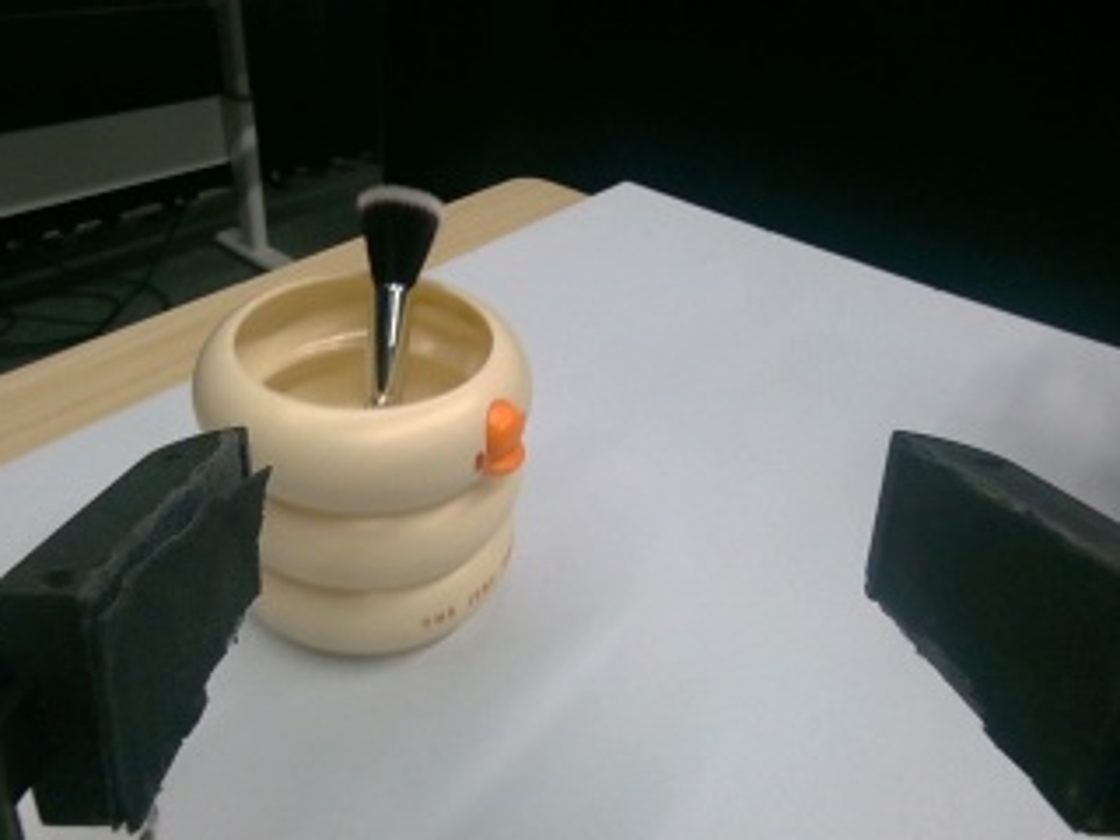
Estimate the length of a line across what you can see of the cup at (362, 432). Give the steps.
True span ≈ 12.9 cm
Opposite edges: (362, 274), (362, 652)
Span in pixels = 652 − 274 = 378 px
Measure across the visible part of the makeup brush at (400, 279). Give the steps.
True span ≈ 6.4 cm
Opposite edges: (400, 187), (400, 383)
Span in pixels = 383 − 187 = 196 px
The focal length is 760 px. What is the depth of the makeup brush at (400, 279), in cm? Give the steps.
Distance = focal length × true span ÷ span in pixels = 760 × 6.4 ÷ 196 = 24.8 cm
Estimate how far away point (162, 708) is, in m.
0.072
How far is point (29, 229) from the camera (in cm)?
187.6
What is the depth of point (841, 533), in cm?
32.4
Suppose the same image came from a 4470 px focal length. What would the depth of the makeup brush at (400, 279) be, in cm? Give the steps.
Distance = focal length × true span ÷ span in pixels = 4470 × 6.4 ÷ 196 = 146.0 cm
